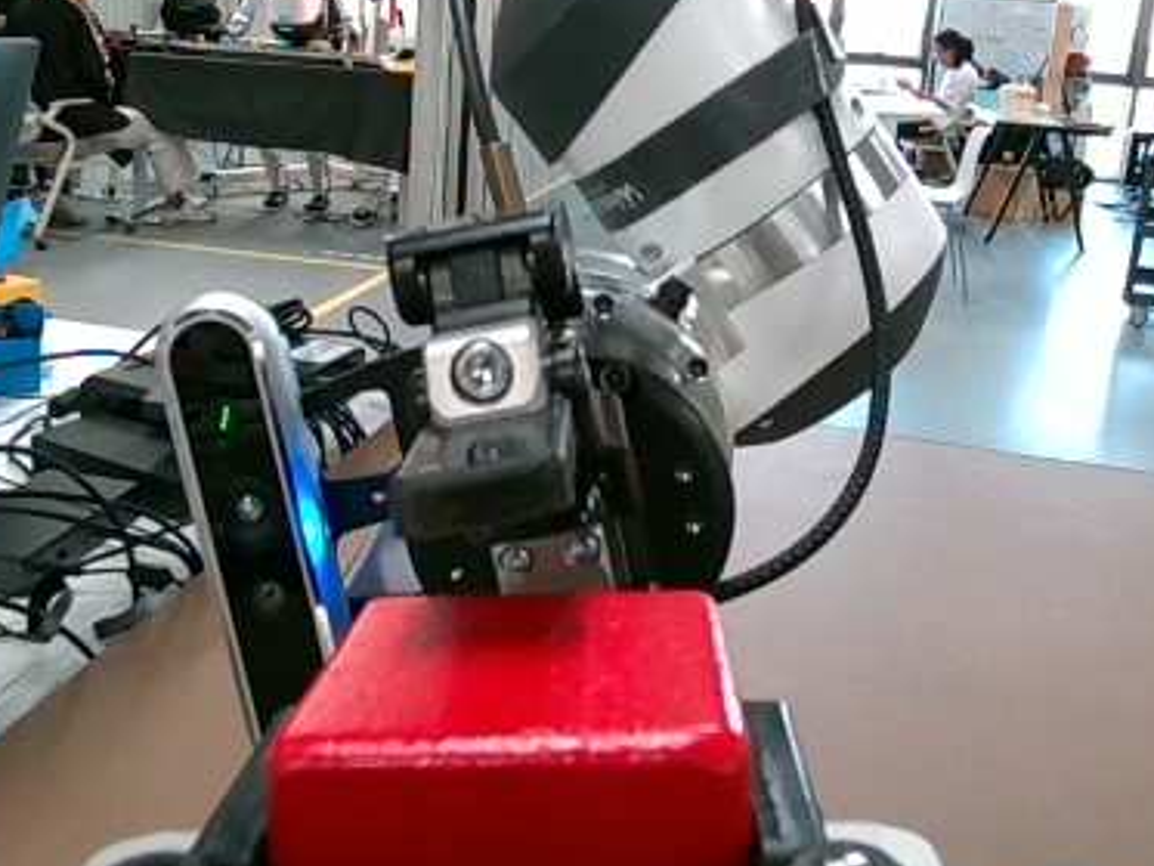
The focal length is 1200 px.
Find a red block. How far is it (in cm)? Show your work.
Pixel: (515, 827)
Edge pixels: (270, 818), (753, 818)
Span in pixels = 753 − 270 = 483 px
Actual span ≈ 4.6 cm
Depth = focal length × actual span / span in pixels = 1200 × 4.6 / 483 = 11.4 cm
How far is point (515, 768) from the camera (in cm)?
11.3
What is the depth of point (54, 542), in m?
0.920
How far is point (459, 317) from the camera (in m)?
0.187
